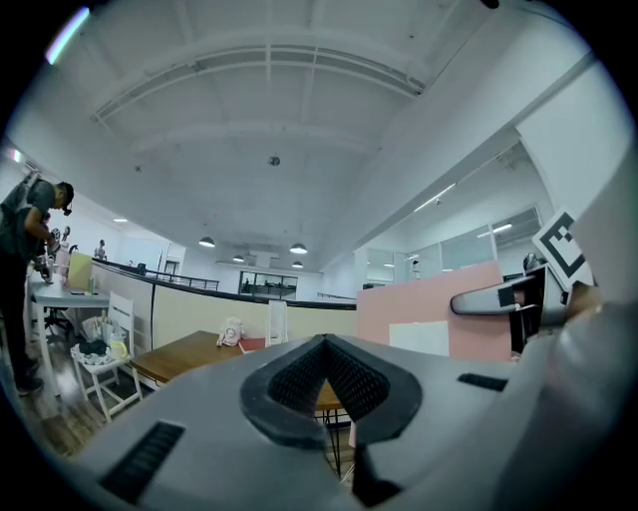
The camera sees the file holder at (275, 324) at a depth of 69 centimetres.
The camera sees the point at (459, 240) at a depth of 253 centimetres.
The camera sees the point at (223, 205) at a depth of 404 centimetres.
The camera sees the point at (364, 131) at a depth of 195 centimetres.
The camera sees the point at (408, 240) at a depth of 386 centimetres.
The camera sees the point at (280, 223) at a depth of 507 centimetres.
